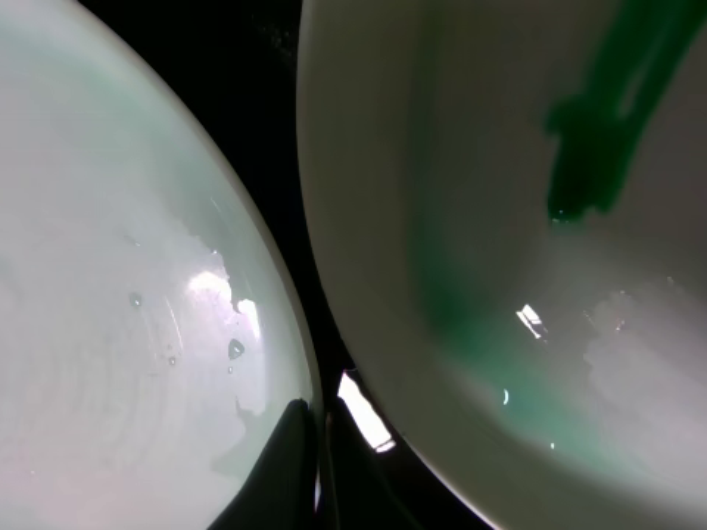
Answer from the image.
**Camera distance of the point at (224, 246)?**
3.6 in

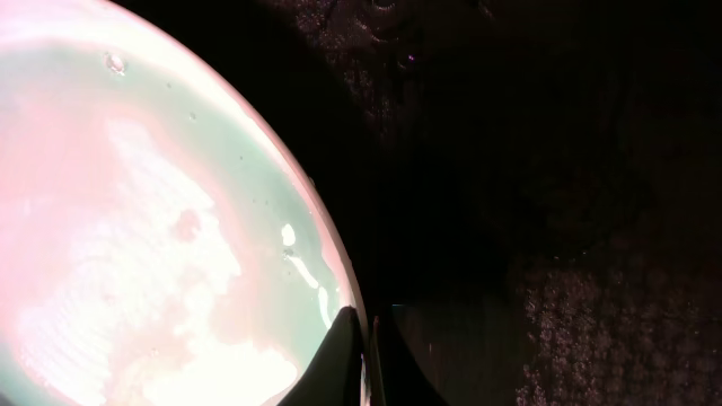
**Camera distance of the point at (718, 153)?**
3.1 in

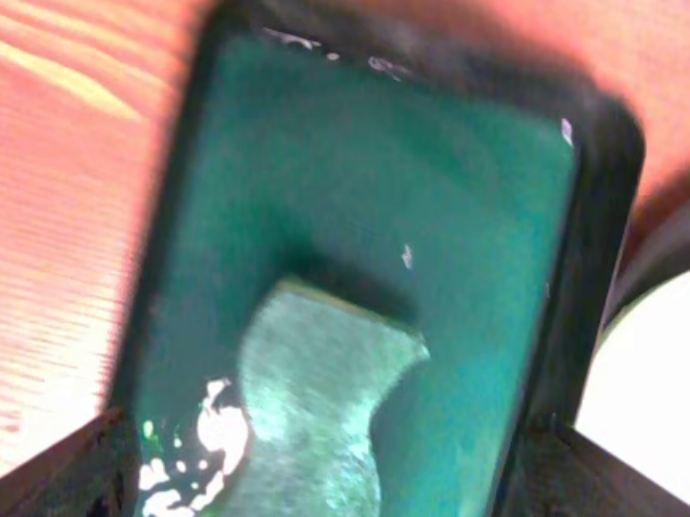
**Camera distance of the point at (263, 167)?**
8.9 in

